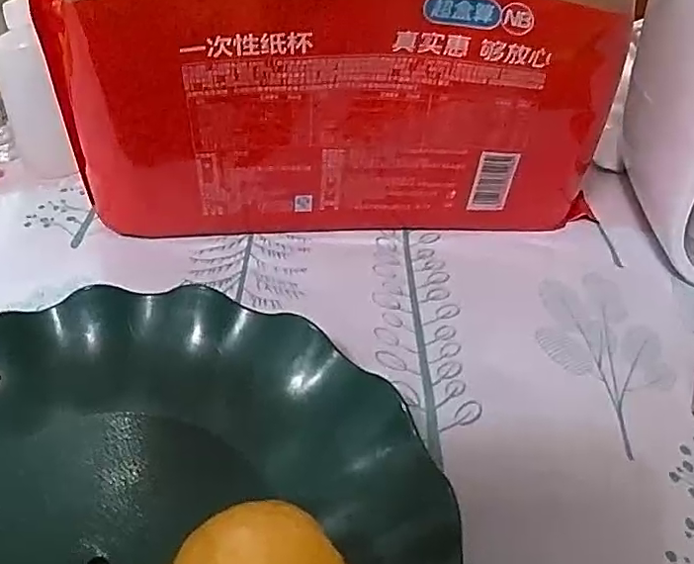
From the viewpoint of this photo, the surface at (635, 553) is 199 mm away.
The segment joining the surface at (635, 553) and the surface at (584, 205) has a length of 237 mm.
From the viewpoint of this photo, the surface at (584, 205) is 377 mm away.
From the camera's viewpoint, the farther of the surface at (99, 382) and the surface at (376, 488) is the surface at (99, 382).
